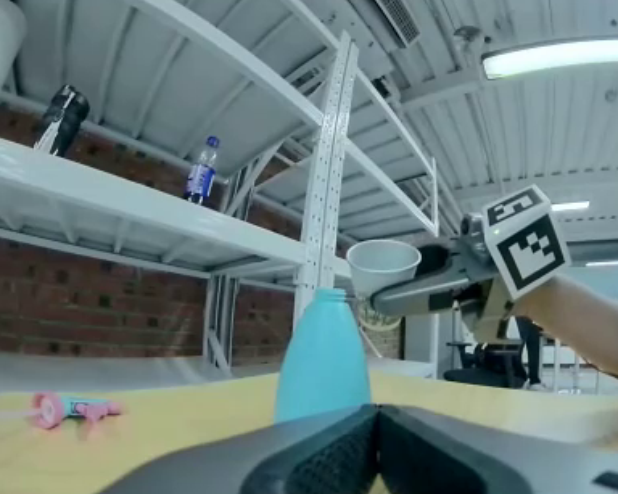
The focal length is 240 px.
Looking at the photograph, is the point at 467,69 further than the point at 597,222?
No

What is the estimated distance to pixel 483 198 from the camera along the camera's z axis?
295.0 centimetres

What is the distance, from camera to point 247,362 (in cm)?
113.2

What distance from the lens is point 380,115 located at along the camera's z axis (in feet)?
3.69

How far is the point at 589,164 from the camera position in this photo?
1772 millimetres

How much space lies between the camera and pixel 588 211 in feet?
8.44

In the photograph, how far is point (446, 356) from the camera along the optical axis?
1.79 meters

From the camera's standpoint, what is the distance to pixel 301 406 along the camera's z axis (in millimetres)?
150

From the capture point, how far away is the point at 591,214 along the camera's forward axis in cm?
259.4

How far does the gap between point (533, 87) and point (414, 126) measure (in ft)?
4.06

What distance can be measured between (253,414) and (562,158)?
3.77m

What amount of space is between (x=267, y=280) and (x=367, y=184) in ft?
2.08

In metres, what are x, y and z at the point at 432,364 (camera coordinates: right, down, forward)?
(0.677, 0.671, 1.151)

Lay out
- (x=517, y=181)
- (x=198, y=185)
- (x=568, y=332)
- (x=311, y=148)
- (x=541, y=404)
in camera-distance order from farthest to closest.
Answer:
(x=517, y=181)
(x=311, y=148)
(x=198, y=185)
(x=541, y=404)
(x=568, y=332)

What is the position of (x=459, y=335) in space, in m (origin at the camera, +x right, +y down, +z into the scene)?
(1.374, 0.817, 1.858)

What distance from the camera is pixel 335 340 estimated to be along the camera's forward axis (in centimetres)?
16.8

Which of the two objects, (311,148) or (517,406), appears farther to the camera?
(311,148)

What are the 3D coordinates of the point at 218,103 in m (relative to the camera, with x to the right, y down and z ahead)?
(-0.291, -0.434, 0.724)

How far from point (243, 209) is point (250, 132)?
0.41 metres

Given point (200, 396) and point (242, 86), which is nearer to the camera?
point (200, 396)

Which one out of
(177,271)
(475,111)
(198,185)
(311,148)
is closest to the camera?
(198,185)

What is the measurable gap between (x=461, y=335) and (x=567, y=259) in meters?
2.29

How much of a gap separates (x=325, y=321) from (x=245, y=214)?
107.1 cm
